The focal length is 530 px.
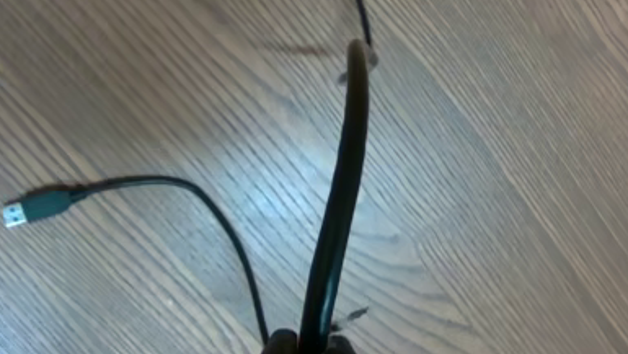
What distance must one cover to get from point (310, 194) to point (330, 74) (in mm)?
81

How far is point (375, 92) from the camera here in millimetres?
358

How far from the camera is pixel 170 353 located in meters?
0.352

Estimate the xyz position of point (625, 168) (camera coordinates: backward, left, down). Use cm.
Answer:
(-40.9, -24.4, -0.6)

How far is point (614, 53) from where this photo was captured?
0.393 meters

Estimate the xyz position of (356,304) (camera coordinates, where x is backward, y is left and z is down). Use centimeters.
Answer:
(-37.5, -3.0, 9.0)

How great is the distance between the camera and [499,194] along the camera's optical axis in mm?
388

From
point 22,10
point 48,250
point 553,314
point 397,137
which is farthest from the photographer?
point 553,314

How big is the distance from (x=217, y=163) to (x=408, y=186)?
0.435ft

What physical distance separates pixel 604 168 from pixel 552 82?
83 mm

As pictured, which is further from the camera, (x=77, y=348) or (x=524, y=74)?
(x=524, y=74)

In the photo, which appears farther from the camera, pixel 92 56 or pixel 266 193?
pixel 266 193

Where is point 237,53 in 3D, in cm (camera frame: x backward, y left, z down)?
(-33.5, 4.8, -7.8)

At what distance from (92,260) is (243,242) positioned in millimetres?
95

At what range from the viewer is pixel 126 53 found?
32.1 cm

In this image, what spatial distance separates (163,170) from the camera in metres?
0.335

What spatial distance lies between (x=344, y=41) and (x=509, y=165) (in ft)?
0.500

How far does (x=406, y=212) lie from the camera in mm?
375

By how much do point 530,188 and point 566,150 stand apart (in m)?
0.040

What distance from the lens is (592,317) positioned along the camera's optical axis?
42.2cm

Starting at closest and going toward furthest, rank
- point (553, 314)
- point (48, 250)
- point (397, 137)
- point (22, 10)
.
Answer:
point (22, 10) < point (48, 250) < point (397, 137) < point (553, 314)

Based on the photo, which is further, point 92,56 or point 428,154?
point 428,154

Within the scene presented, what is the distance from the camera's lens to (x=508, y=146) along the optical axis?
1.262 ft
